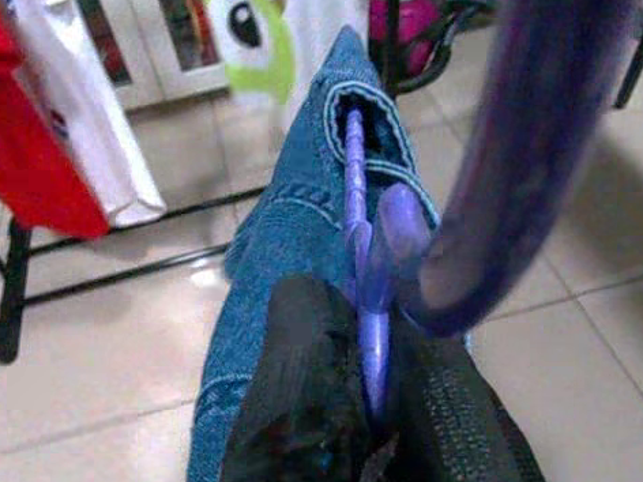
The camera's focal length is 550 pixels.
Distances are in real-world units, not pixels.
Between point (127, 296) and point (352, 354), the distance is one hundred two centimetres.
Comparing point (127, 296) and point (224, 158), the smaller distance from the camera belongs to point (127, 296).
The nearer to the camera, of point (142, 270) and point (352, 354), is point (352, 354).
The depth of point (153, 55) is one hundred twenty-three centimetres.
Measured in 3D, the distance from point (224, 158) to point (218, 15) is forty centimetres.
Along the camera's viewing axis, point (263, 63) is ninety-one centimetres out.
